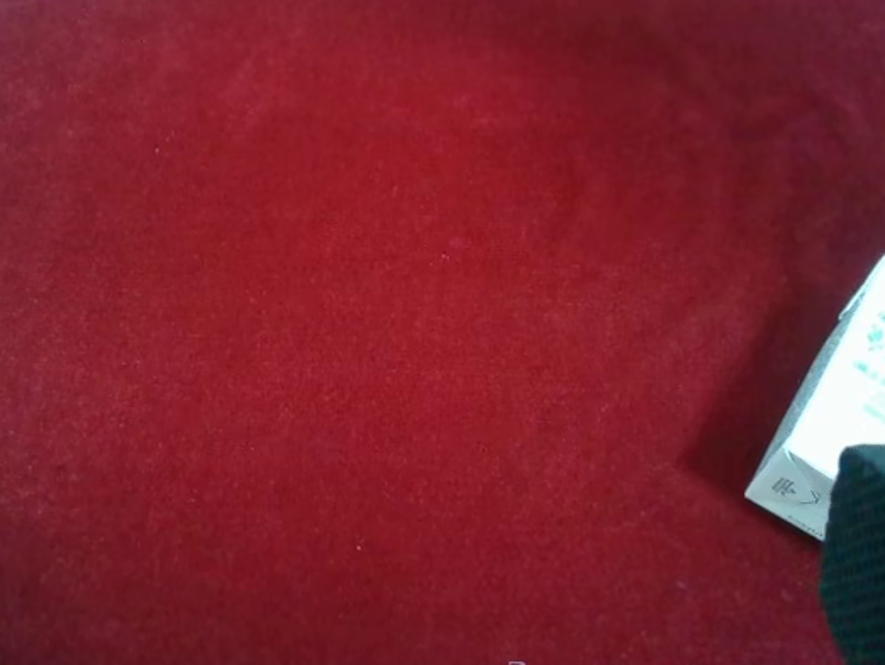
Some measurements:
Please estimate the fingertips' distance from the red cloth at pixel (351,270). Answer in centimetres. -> 33
